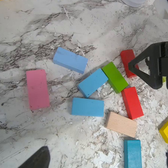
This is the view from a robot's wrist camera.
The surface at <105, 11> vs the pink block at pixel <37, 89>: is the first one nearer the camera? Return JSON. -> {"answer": false}
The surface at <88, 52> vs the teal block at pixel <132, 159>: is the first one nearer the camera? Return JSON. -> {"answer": false}
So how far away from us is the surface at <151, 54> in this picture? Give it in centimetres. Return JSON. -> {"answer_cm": 17.5}
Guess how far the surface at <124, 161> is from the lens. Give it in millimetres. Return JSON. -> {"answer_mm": 226}
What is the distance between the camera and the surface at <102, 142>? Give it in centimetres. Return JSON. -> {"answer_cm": 23.3}
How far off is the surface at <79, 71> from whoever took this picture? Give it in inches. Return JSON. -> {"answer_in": 9.9}
